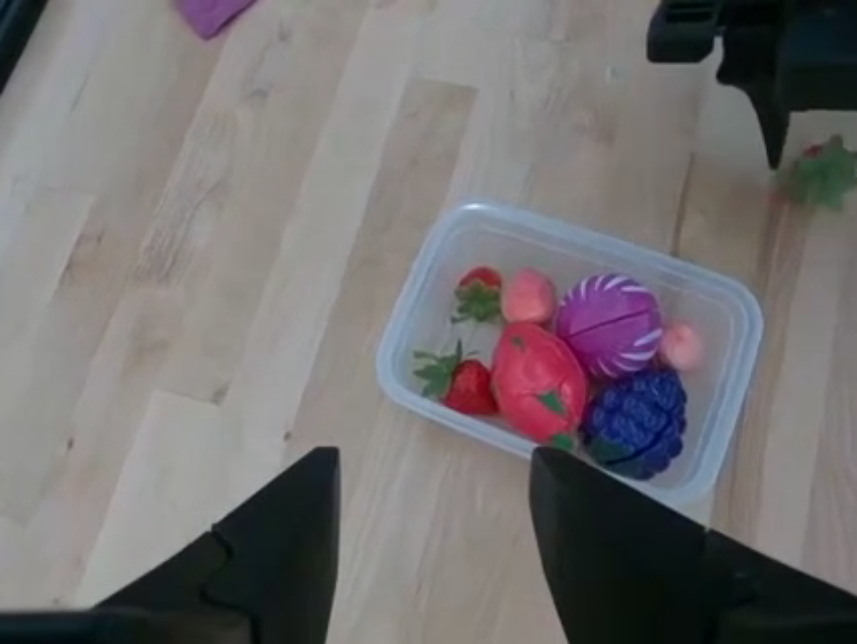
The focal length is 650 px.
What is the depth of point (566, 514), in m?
0.089
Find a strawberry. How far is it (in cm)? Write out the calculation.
Location: (477, 292)
Edge pixels: (476, 320), (479, 266)
Apparent span = sqrt((479 - 476)^2 + (320 - 266)^2) = 54 px
True span ≈ 3.2 cm
Depth = focal length * true span / apparent span = 650 * 3.2 / 54 = 38.5 cm
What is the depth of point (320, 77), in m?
0.450
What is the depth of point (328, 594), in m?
0.092
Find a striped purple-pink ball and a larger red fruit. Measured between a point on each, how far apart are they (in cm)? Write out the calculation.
Striped purple-pink ball: pixel (606, 318), depth ≈ 33.0 cm
Larger red fruit: pixel (540, 379), depth ≈ 32.2 cm
Offset in the image plane ≈ 4.7 cm
Depth offset = 33.0 - 32.2 = 0.8 cm
Distance = sqrt(offset in the image plane^2 + depth offset^2) = sqrt(4.7^2 + 0.8^2) = 4.8 cm
